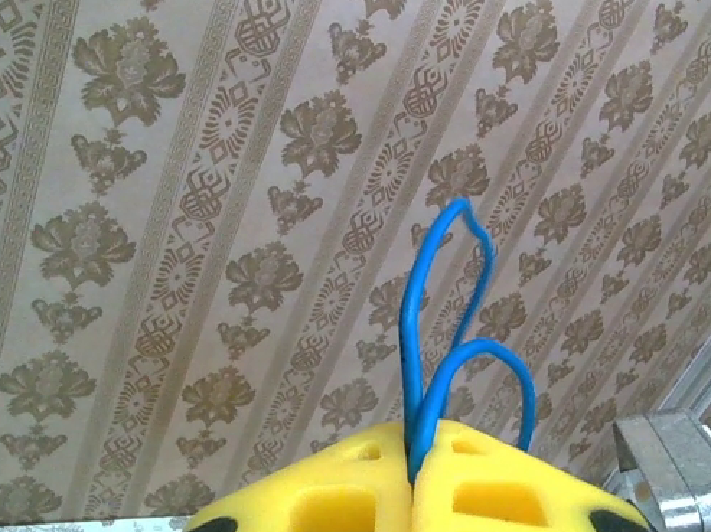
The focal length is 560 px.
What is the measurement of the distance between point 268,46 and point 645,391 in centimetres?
74.0

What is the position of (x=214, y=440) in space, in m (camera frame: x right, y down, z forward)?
(-0.140, 0.173, 0.577)

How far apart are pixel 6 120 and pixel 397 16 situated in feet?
0.907

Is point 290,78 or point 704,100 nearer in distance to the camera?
point 290,78

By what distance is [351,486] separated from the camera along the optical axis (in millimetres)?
73

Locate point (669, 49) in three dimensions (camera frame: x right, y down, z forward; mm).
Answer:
(307, -211, 515)

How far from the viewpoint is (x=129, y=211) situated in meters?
0.431

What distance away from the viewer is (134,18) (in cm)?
36.6

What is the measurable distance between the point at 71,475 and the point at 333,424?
25.1cm

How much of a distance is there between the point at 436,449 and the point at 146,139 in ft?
1.254

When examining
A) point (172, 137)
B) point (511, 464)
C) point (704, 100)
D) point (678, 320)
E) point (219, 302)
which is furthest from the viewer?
point (678, 320)

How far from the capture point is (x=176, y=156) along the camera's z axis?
1.380 ft

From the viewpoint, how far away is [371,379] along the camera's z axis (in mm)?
609

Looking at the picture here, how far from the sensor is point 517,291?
61.7cm

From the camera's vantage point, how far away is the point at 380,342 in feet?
1.923

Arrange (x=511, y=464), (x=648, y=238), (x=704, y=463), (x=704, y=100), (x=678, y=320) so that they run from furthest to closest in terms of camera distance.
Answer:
(x=678, y=320), (x=648, y=238), (x=704, y=100), (x=704, y=463), (x=511, y=464)

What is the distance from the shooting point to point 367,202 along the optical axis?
49.5 centimetres

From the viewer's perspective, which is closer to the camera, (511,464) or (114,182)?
(511,464)

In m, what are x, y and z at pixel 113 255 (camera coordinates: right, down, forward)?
(-0.185, -0.008, 0.445)

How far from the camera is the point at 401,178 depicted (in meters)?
0.493

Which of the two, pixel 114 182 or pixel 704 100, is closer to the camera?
pixel 114 182

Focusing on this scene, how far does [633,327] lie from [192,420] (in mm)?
560

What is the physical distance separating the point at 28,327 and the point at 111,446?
5.83 inches
